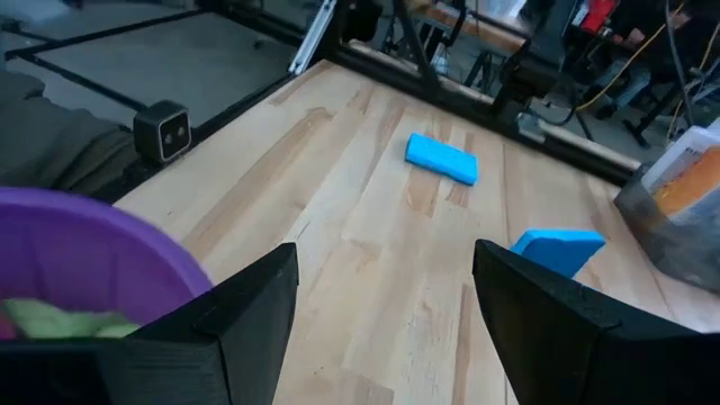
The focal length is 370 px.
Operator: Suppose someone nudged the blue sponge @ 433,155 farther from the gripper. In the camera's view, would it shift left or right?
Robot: right
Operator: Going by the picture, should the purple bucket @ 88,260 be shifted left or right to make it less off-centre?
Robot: right
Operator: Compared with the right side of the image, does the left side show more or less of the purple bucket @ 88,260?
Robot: more
